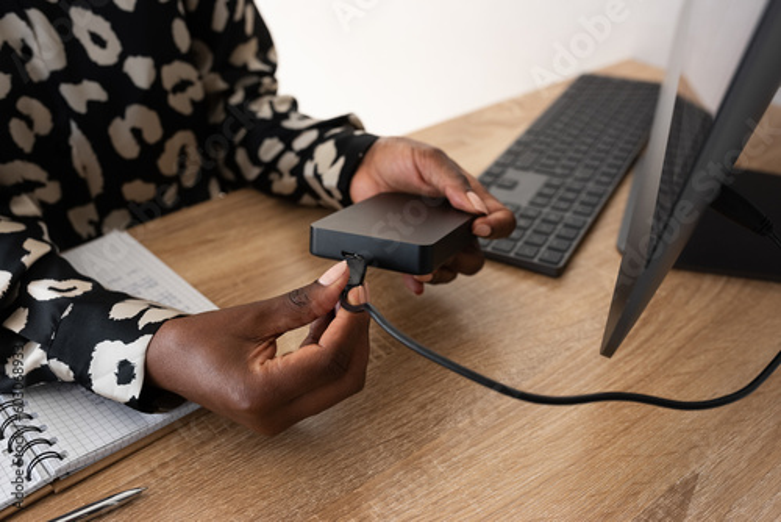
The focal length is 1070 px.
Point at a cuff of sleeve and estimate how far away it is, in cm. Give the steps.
Position in the image: (110, 344)
Edges: (88, 294), (138, 408)
Span in pixels = sqrt((138 - 88)^2 + (408 - 294)^2) = 124 px
Actual span ≈ 9.0 cm
Distance = focal length * actual span / span in pixels = 1070 * 9.0 / 124 = 77.7 cm
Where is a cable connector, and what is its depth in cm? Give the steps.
Position in the image: (353, 280)
Edges: (350, 310), (356, 253)
Span in pixels = sqrt((356 - 350)^2 + (310 - 253)^2) = 57 px
Actual span ≈ 4.0 cm
Distance = focal length * actual span / span in pixels = 1070 * 4.0 / 57 = 75.1 cm
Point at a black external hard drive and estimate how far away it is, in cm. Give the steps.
Position in the image: (394, 233)
Edges: (310, 235), (470, 230)
Span in pixels = sqrt((470 - 310)^2 + (235 - 230)^2) = 160 px
Actual span ≈ 12.1 cm
Distance = focal length * actual span / span in pixels = 1070 * 12.1 / 160 = 80.9 cm
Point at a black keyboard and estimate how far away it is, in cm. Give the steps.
Position in the image: (567, 169)
Edges: (505, 261), (628, 80)
Span in pixels = sqrt((628 - 505)^2 + (261 - 80)^2) = 219 px
Actual span ≈ 22.1 cm
Distance = focal length * actual span / span in pixels = 1070 * 22.1 / 219 = 108.0 cm
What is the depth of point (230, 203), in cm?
105.7
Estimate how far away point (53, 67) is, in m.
1.00
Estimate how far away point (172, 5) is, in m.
1.07
